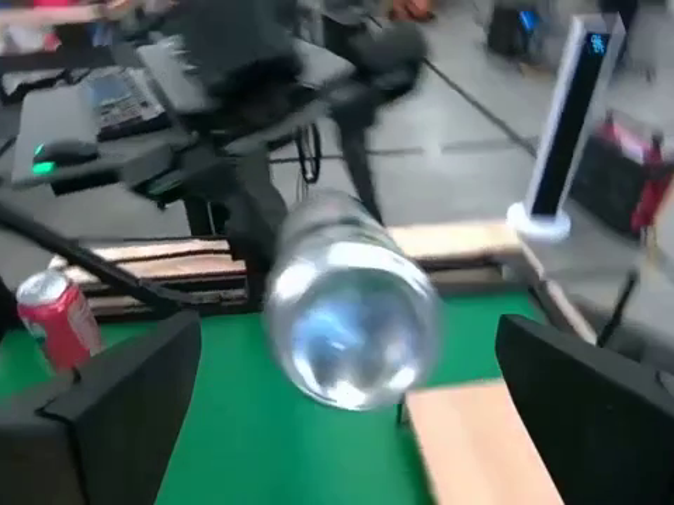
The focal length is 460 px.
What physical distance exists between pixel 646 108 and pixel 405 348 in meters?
4.094

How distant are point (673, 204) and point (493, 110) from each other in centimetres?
140.7

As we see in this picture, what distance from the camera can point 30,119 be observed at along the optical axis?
3.342ft

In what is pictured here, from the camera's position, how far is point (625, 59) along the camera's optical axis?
428.3 cm

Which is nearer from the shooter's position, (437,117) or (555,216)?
(555,216)

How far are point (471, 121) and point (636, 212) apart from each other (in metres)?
1.545

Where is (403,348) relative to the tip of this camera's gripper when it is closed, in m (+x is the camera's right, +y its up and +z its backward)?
(0.018, -0.013, -0.041)

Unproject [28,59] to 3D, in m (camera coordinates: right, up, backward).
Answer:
(-1.763, 1.103, -2.459)

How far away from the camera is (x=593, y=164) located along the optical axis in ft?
7.448

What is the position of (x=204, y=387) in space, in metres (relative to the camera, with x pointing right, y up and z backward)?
(-0.154, -0.157, -0.515)

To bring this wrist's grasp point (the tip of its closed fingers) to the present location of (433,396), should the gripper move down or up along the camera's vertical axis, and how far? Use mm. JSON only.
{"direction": "down", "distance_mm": 125}

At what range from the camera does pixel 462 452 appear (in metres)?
0.413

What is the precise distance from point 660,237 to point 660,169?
421 millimetres

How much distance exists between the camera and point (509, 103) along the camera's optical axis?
357.4 cm

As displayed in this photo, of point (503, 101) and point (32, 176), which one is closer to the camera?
point (32, 176)

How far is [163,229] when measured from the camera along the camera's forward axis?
222.4 cm

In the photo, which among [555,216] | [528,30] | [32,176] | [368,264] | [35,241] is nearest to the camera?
[368,264]

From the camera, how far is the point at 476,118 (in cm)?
342.9

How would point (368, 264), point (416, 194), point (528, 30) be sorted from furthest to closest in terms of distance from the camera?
1. point (528, 30)
2. point (416, 194)
3. point (368, 264)

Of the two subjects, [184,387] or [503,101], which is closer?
[184,387]

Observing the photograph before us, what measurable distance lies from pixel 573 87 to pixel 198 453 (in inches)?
79.99

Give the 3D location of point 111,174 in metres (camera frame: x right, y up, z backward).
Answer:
(-0.449, 0.155, -0.872)

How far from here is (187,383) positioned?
0.311ft

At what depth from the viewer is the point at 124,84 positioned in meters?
1.139

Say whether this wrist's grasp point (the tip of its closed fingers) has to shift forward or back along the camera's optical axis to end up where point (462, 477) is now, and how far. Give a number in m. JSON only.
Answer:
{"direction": "forward", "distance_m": 0.285}

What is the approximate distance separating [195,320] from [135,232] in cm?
232.3

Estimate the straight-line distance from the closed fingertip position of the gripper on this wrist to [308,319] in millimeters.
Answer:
40
